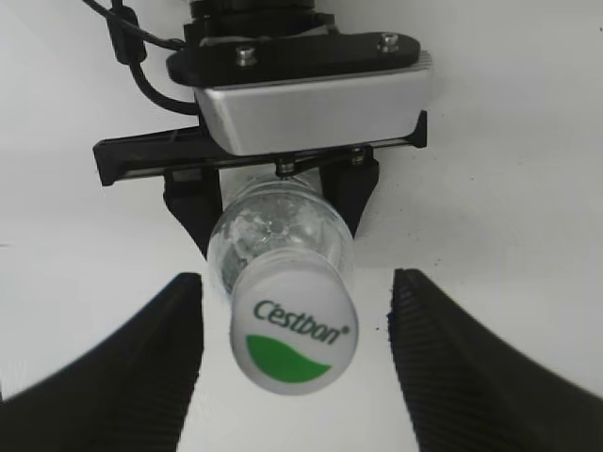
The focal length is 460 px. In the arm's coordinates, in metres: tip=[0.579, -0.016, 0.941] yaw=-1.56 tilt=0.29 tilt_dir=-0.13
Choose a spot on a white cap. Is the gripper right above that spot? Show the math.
White cap: at (293, 337)
Spot straight below the gripper: (299, 305)
Offset right in the picture: about -0.003 m
Offset up in the picture: about -0.002 m
Picture right, in the arm's axes = (cos(yaw), sin(yaw)) = (cos(-1.56), sin(-1.56)) = (0.011, -1.000)
Picture up, in the arm's axes = (-sin(yaw), cos(yaw)) = (1.000, 0.011)
Move = offset right * picture right + offset up * picture up = -0.003 * (0.011, -1.000) + (-0.002) * (1.000, 0.011) = (-0.002, 0.003) m
Goal = tip + move = (0.579, -0.016) + (-0.002, 0.003) = (0.577, -0.013) m
Distance to move = sqrt((-0.002)^2 + 0.003^2) = 0.004 m
Lined up (within 0.02 m)? 0.004 < 0.02, so yes
